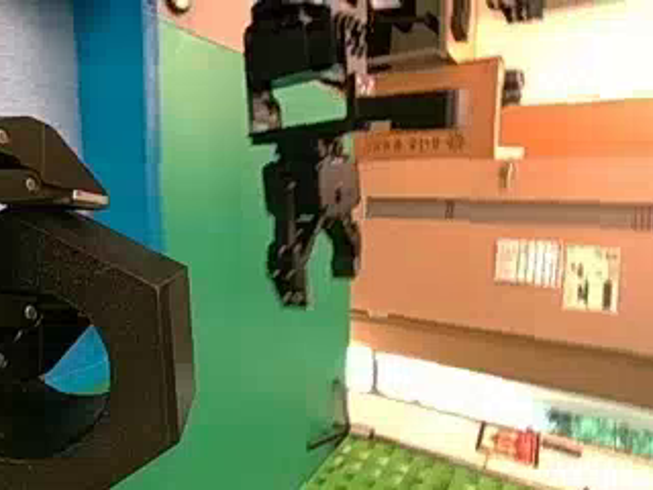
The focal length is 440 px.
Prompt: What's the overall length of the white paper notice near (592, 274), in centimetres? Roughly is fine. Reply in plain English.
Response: 29 cm, roughly.

